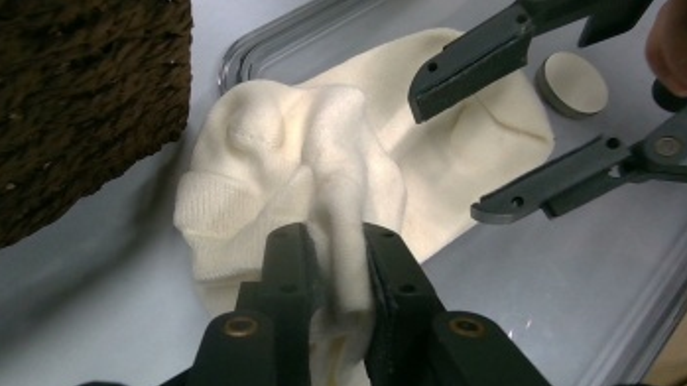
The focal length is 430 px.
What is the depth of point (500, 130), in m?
0.165
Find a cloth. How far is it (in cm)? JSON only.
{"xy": [315, 156], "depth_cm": 11.2}
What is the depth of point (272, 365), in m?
0.061
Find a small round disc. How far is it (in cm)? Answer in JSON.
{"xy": [571, 85], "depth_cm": 20.4}
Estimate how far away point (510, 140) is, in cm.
16.4
